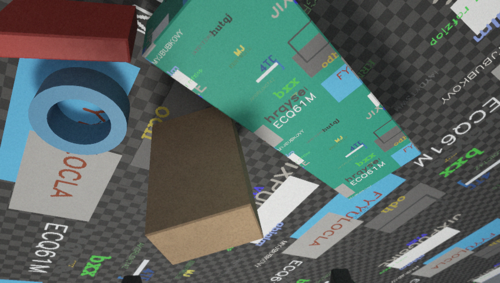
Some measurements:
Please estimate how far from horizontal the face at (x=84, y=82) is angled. Roughly 90 deg.
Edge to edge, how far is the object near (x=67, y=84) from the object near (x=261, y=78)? Roughly 4.1 cm.
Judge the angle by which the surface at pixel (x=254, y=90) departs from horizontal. Roughly 0 deg.
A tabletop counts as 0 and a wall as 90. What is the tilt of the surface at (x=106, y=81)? Roughly 90 deg.
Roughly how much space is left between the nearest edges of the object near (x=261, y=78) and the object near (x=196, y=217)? Roughly 1.0 cm.
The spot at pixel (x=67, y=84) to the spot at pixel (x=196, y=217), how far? Roughly 9.4 cm.
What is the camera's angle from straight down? Roughly 43 deg.
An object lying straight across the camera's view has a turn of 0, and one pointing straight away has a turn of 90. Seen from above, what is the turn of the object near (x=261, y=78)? Roughly 46 deg.
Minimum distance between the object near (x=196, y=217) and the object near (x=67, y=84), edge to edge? Roughly 1.6 cm.
